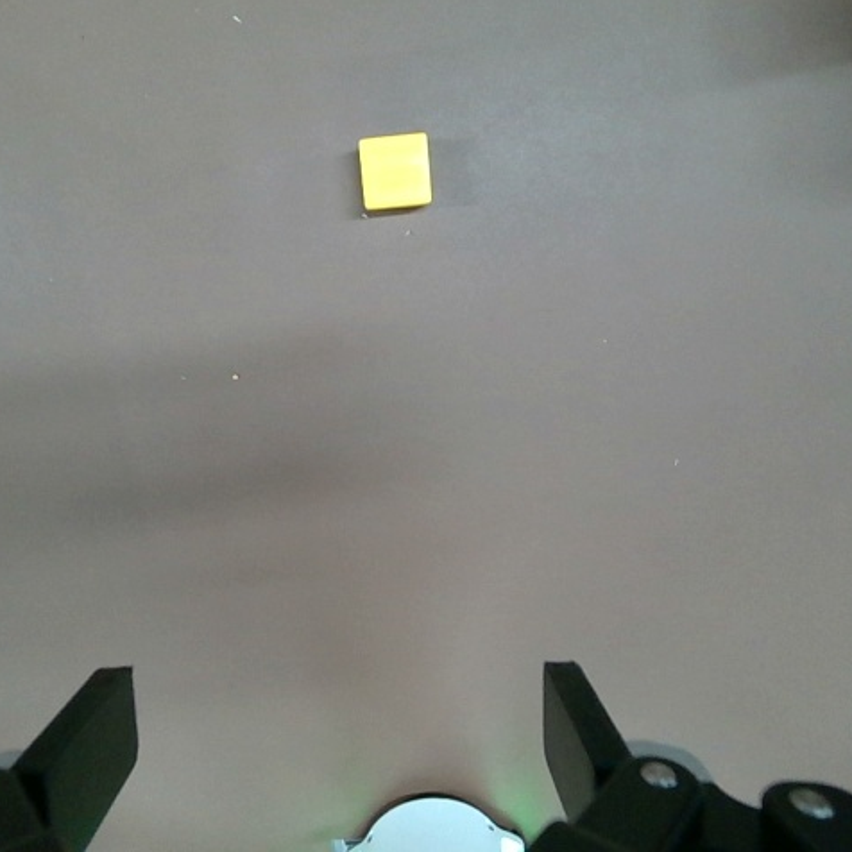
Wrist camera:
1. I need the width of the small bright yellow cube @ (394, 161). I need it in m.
0.048 metres
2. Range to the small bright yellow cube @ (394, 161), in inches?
19.9 inches
